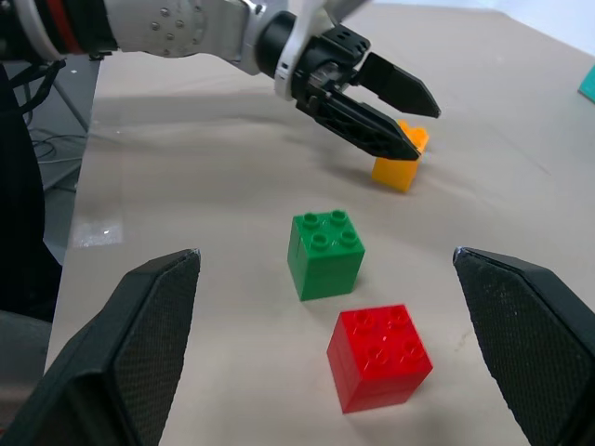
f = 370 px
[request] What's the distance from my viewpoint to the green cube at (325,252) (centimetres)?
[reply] about 17.7 cm
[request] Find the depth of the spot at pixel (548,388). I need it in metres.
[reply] about 0.066 m
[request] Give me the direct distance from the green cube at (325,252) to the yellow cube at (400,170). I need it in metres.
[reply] about 0.120 m
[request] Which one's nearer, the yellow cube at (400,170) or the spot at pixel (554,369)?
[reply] the spot at pixel (554,369)
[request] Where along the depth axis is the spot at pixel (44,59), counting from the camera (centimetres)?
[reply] about 24.8 cm
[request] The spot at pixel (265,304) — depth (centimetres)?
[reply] about 19.8 cm
